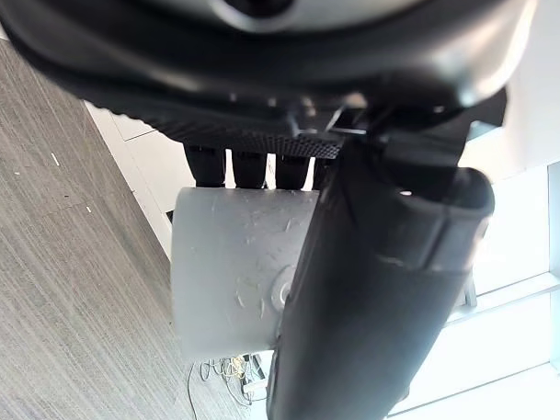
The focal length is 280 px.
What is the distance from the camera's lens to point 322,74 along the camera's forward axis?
4.7 centimetres

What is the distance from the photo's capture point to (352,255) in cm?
5.4

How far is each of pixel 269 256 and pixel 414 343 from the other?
0.061 metres

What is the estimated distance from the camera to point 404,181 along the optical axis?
51mm

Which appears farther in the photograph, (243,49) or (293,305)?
(293,305)

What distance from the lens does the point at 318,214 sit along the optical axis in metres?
0.064

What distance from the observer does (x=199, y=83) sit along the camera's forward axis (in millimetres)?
48

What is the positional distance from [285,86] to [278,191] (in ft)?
0.239

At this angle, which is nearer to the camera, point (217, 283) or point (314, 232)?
point (314, 232)

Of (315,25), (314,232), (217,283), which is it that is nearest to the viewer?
(315,25)

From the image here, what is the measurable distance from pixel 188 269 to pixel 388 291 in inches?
3.10

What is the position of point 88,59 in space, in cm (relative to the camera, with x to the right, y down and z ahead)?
(-2.9, -2.3, 4.6)

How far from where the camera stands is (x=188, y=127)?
0.241 feet

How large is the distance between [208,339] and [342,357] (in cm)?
5.9

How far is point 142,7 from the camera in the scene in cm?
4.1

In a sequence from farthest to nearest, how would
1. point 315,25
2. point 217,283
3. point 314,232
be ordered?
point 217,283 → point 314,232 → point 315,25

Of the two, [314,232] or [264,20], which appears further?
[314,232]

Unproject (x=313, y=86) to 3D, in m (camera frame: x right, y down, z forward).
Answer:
(0.006, -0.021, 0.048)

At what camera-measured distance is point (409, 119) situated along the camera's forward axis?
5.3 cm

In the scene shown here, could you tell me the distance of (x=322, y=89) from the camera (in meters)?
0.049

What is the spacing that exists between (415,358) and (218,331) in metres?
0.070

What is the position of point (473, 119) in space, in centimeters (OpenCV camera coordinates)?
(3.6, -1.7, 5.0)
